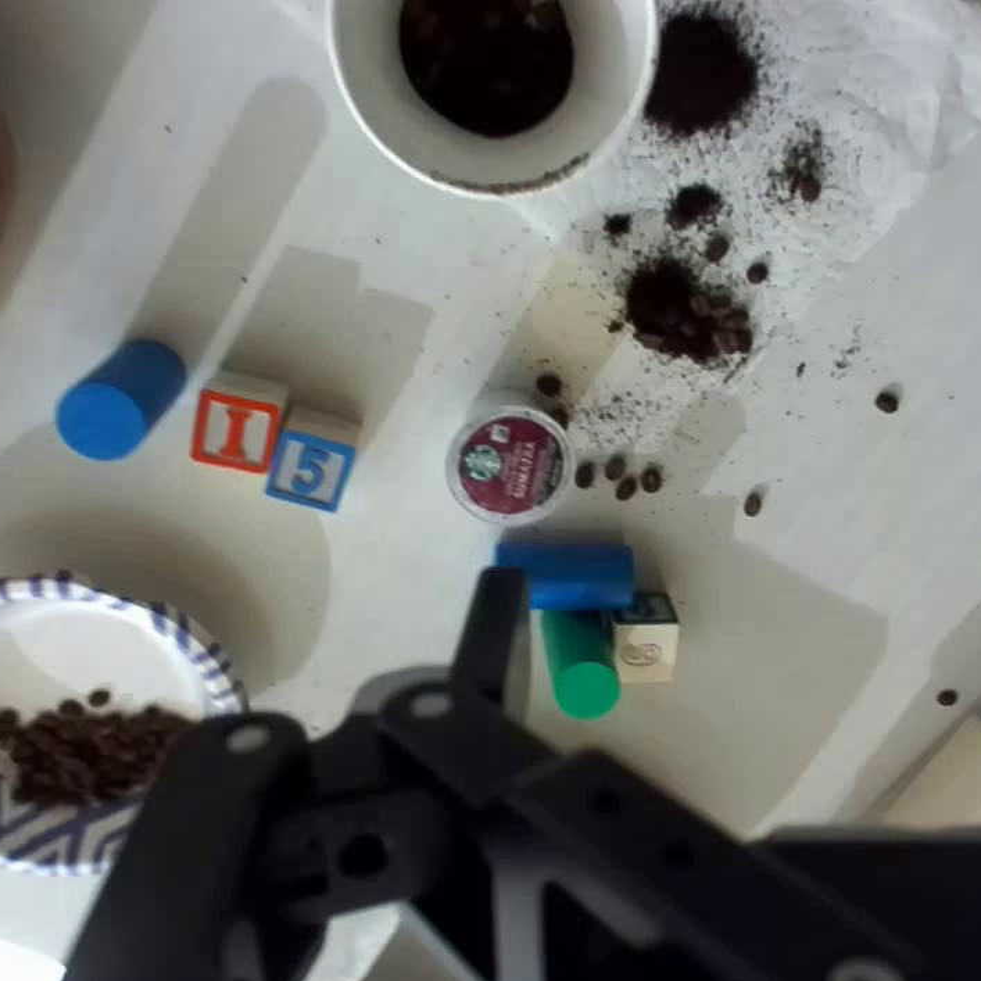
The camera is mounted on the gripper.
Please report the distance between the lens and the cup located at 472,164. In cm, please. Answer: Approximately 31.1cm.
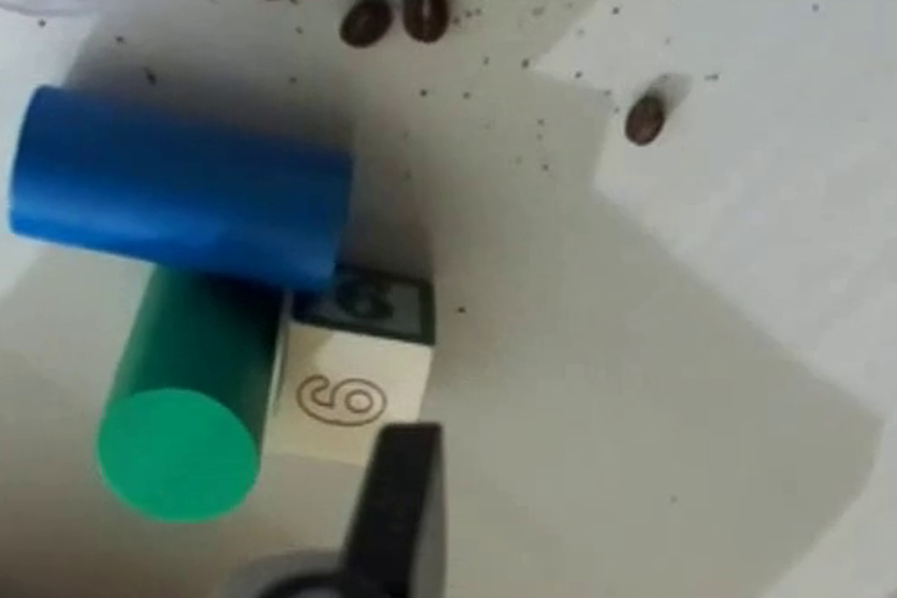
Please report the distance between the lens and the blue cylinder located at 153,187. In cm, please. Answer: Approximately 23.7cm.
